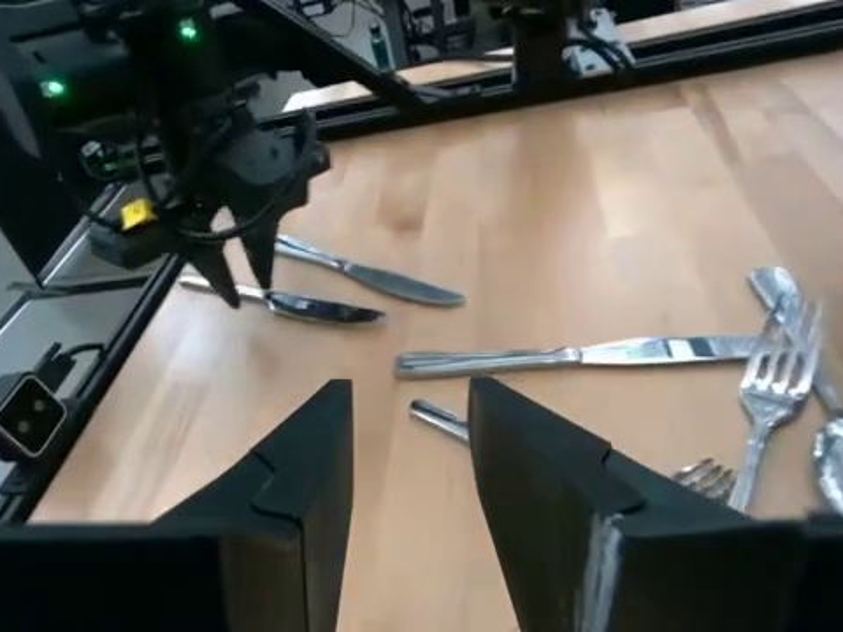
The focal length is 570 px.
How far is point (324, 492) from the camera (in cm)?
7.3
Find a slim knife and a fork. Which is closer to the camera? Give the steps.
Slim knife: at (636, 351), depth ≈ 32.9 cm
Fork: at (777, 378), depth ≈ 29.0 cm
Depths: 29.0 < 32.9
Answer: fork
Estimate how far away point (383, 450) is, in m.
0.33
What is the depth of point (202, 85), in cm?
33.3
